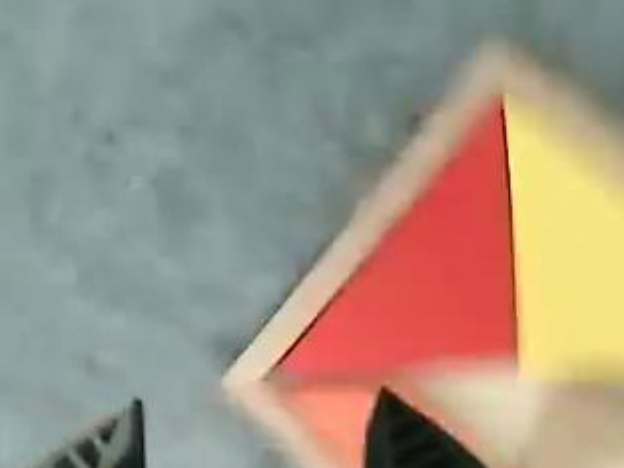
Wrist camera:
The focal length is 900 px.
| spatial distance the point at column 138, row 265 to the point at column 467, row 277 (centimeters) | 10.5 |
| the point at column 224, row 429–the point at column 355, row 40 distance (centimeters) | 12.4 |
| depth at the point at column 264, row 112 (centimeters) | 27.6 |
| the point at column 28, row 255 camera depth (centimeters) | 30.3 |
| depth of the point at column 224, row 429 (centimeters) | 27.8 |
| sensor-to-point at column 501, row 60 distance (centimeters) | 25.4 |
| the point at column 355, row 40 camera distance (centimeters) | 26.8 |
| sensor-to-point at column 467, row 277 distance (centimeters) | 25.2 |
